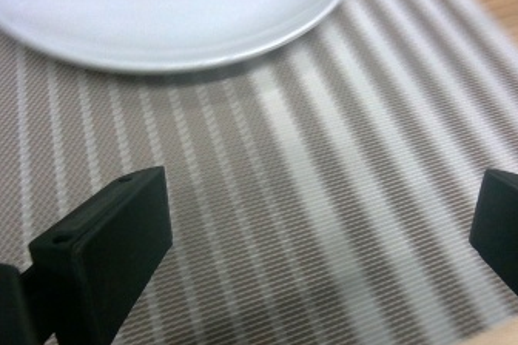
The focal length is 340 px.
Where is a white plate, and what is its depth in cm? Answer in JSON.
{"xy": [122, 28], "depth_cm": 16.8}
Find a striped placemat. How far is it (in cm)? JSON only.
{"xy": [327, 144], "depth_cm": 15.1}
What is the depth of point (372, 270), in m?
0.127
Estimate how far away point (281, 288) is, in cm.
12.1
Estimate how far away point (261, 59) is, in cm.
17.0
